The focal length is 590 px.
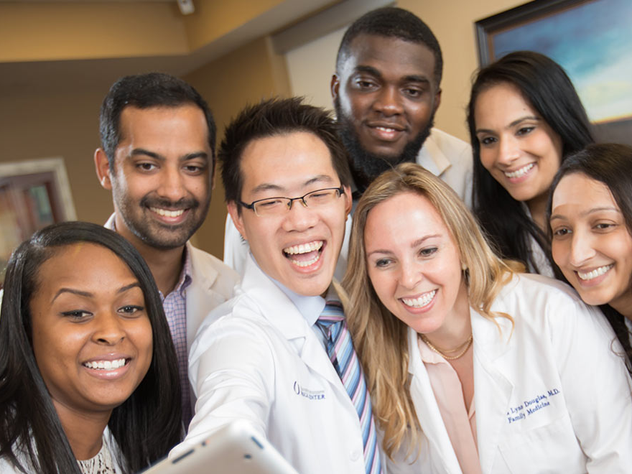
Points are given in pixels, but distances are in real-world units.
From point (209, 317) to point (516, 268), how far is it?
1.00 metres

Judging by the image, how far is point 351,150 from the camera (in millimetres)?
2694

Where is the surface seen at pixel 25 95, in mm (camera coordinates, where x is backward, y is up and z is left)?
(-6944, 1547, 3120)

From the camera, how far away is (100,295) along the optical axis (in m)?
1.56

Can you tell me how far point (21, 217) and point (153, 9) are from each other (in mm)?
2843

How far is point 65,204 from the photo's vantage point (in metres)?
7.24

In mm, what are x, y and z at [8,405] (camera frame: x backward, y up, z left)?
(-1518, -401, 719)

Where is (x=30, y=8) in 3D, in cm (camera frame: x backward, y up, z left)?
(-513, 184, 226)

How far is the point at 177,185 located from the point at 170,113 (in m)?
0.25

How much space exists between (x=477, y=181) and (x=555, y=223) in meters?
0.79

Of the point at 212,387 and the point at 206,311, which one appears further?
the point at 206,311

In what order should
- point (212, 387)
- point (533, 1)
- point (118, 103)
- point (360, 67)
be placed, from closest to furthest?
point (212, 387) < point (118, 103) < point (360, 67) < point (533, 1)

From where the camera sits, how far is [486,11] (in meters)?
3.68

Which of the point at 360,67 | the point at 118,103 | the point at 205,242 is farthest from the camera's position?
the point at 205,242

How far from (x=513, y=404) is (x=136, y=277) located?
1.11 m

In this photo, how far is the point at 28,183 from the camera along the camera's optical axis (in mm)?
7003

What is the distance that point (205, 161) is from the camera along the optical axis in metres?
2.21

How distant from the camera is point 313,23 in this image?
500cm

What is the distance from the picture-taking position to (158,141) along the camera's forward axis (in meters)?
2.13

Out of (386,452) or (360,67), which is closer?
(386,452)

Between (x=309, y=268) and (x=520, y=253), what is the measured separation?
970 millimetres

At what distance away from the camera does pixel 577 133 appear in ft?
6.92

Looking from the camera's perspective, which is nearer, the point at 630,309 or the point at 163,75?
the point at 630,309
